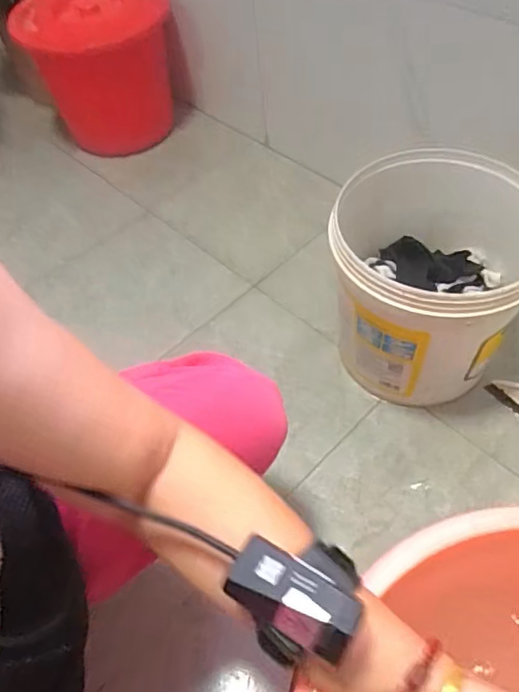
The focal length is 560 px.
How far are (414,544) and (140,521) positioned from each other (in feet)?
0.62

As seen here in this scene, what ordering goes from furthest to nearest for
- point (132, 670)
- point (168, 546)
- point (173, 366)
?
point (132, 670)
point (173, 366)
point (168, 546)

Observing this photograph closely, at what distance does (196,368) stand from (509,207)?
514mm

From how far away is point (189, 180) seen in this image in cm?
115.2

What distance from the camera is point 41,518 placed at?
1.603 ft

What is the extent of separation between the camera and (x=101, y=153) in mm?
1239

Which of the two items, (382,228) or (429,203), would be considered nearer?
(429,203)

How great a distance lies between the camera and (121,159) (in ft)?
3.95

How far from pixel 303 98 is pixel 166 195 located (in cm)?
33.9

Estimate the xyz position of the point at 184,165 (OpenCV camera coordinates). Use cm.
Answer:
(-16.1, -38.5, 118.5)

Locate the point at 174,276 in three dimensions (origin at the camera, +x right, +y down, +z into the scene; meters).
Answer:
(-0.149, -0.123, 0.981)

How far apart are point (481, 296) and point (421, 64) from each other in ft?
1.47

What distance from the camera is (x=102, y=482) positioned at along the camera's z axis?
0.30 meters

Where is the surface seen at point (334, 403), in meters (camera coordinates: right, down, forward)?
(0.111, 0.085, 0.818)

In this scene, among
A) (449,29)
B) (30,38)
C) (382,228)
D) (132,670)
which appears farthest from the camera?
(30,38)

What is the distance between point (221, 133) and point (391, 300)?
818mm

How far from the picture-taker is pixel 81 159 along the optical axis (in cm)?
121.0

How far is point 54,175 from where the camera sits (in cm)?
116.9

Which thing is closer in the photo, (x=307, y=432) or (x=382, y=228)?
(x=307, y=432)

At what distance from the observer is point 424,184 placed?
77.9 cm

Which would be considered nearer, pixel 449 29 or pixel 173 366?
pixel 173 366

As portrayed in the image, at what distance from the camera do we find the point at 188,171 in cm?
117.4

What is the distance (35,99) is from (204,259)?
28.82 inches
